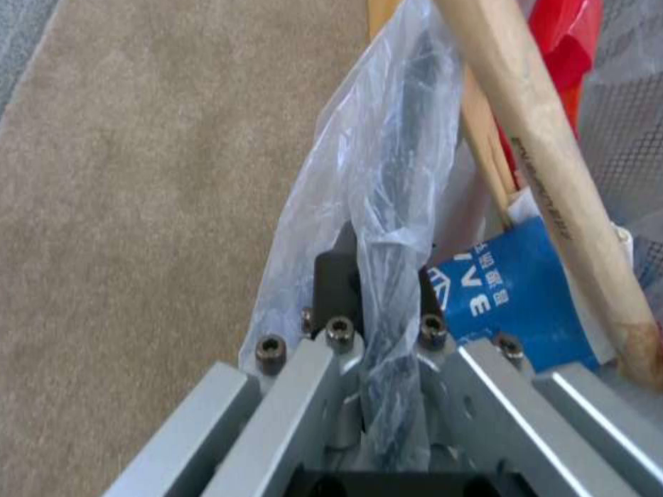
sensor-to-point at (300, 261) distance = 141 mm.
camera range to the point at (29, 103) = 516 mm.
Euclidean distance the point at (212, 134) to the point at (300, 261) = 466 mm.
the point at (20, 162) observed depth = 478 mm.
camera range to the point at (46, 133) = 501 mm.
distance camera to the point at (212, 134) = 549 mm.
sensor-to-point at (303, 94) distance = 615 mm.
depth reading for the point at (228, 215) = 502 mm.
